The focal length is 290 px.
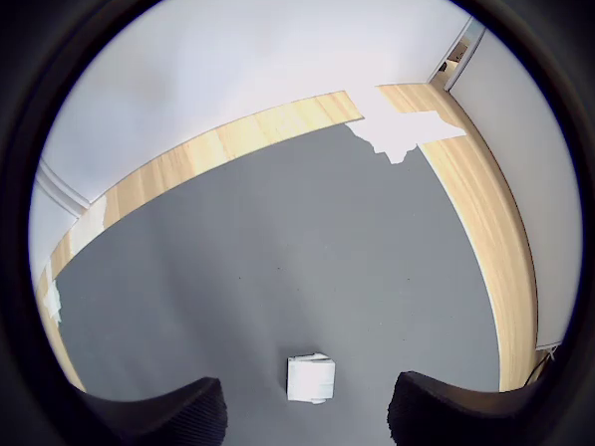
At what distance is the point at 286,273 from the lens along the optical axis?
15.1 cm

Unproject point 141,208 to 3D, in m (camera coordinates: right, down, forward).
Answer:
(-0.104, -0.011, 0.156)

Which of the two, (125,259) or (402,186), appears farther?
(402,186)

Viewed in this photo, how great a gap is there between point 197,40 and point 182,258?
0.418 feet

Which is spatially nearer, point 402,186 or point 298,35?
point 298,35

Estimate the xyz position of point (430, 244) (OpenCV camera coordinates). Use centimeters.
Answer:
(8.4, 1.3, 16.3)

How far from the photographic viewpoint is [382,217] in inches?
6.51

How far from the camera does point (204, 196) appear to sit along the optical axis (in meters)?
0.161

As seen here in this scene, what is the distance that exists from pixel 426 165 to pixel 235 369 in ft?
0.603

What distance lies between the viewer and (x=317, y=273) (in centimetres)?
15.2

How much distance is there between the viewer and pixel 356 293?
0.150 meters

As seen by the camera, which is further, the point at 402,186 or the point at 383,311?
the point at 402,186

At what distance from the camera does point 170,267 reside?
0.146 m

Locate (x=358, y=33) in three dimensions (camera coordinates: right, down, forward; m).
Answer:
(0.039, -0.129, 0.133)

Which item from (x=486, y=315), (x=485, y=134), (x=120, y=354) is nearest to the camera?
(x=120, y=354)

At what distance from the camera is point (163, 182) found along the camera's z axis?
0.533 feet

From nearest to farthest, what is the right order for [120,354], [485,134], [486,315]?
[120,354] → [486,315] → [485,134]

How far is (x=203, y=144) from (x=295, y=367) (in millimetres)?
148

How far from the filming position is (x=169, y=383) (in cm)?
12.2

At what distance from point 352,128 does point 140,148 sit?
0.149 metres

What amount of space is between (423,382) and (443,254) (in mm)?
120

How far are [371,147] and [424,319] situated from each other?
0.118 meters

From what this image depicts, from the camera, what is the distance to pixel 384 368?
0.447 feet
